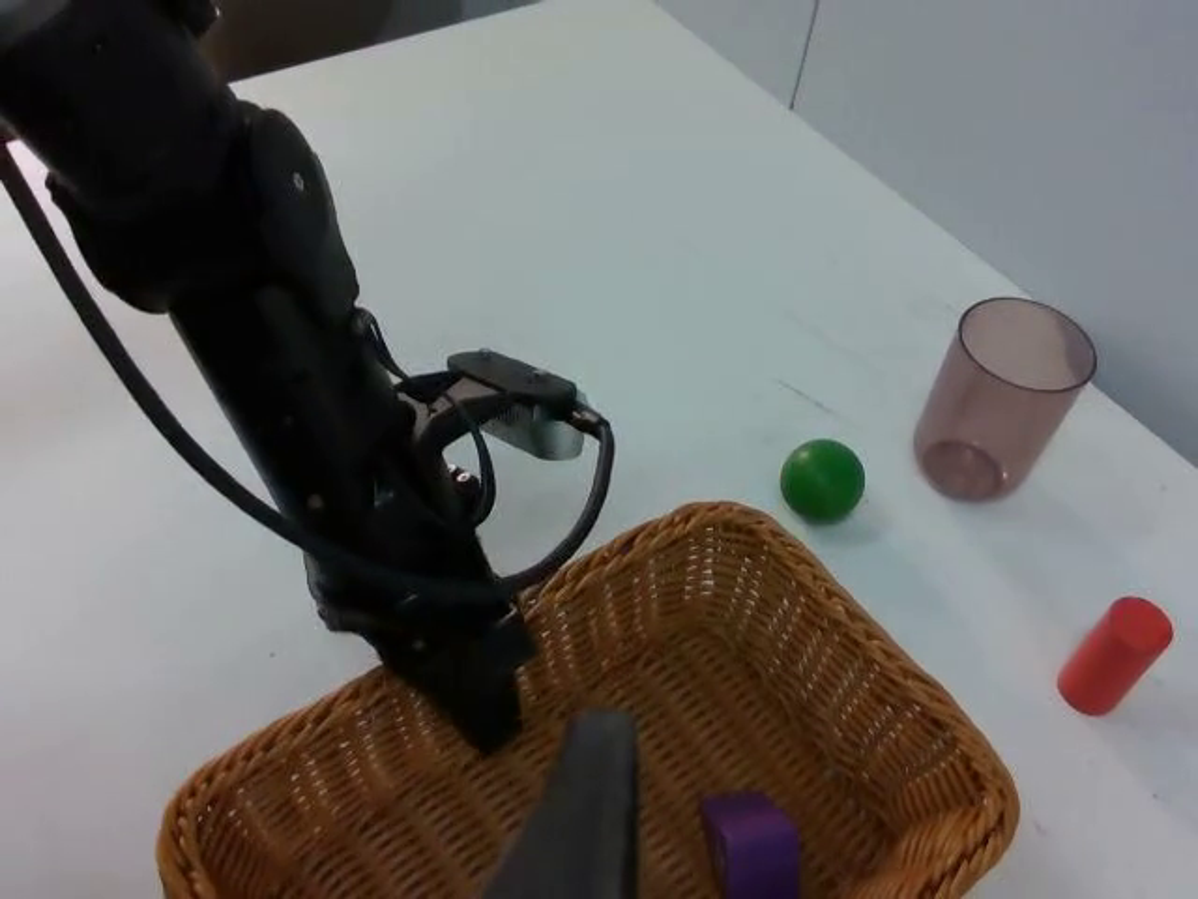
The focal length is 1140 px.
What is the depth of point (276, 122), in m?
0.34
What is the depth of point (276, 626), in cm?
54.4
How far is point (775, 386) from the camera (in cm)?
69.1
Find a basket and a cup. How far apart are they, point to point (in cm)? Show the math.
Basket: pixel (704, 626), depth ≈ 55.6 cm
Cup: pixel (1021, 360), depth ≈ 62.1 cm
Difference in the image plane ≈ 22.3 cm
Depth difference = 62.1 - 55.6 = 6.5 cm
Straight-line distance = sqrt(difference in the image plane^2 + depth difference^2) = sqrt(22.3^2 + 6.5^2) = 23.2 cm
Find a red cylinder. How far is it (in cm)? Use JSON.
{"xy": [1133, 632], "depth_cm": 51.6}
